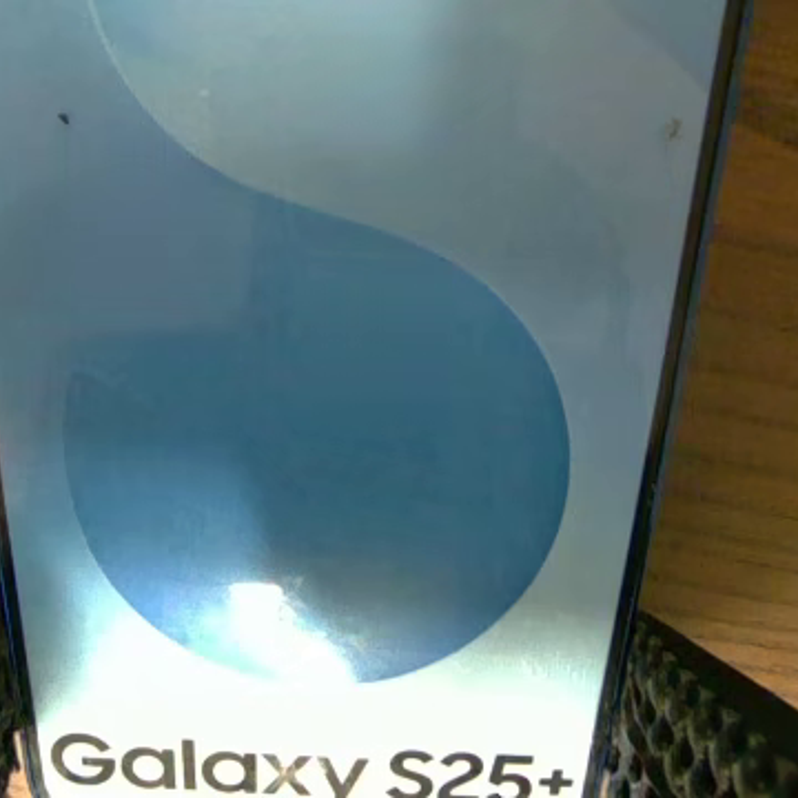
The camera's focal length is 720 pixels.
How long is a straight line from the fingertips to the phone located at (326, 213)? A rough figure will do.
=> 6cm
